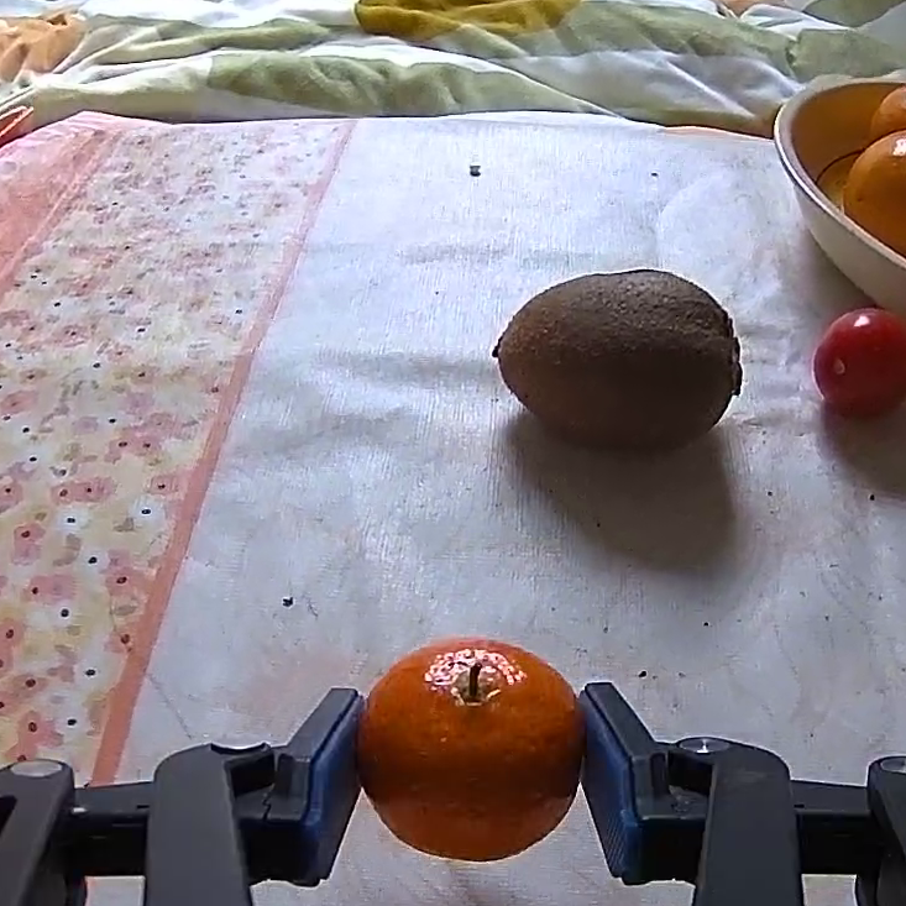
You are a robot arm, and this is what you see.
Determine the physical width of the kiwi near 614,360. Report lengths in cm. Number only.
6.1
What depth does the camera see the kiwi near 614,360 at (cm)? Number only.
22.4
which is deeper the tomato near 869,354 or the bowl near 821,125
bowl
